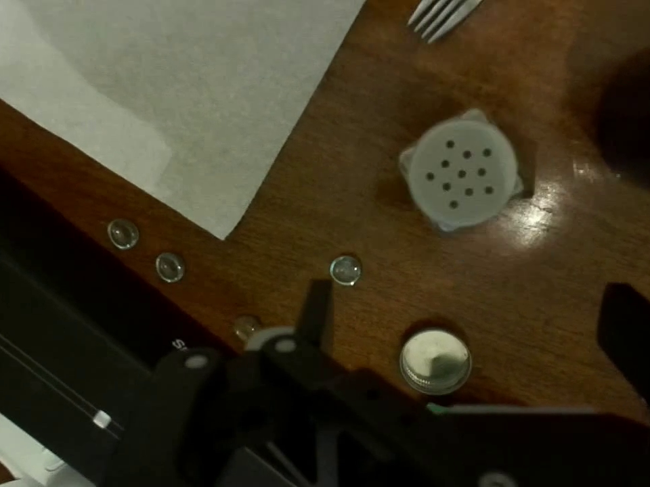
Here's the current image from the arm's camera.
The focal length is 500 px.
how far is it the spot at (187, 104) to the spot at (303, 368)
[A] 61.9 centimeters
[B] 23.4 centimeters
[C] 14.4 centimeters
[D] 38.1 centimeters
Answer: B
I'm wondering how far the spot at (554, 312) is from the spot at (161, 228).
[A] 46.0 centimeters
[B] 24.5 centimeters
[C] 13.1 centimeters
[D] 7.0 centimeters
Answer: B
From this vantage point, how far off is the spot at (187, 104)?
[A] 30.0 centimeters
[B] 14.9 centimeters
[C] 7.3 centimeters
Answer: A
From the camera, how far is the spot at (554, 312)?
[A] 28.1 centimeters
[B] 11.0 centimeters
[C] 17.6 centimeters
[D] 44.9 centimeters
Answer: A
What distance separates the spot at (303, 368) from the camera?
[A] 6.7 centimeters
[B] 10.7 centimeters
Answer: B
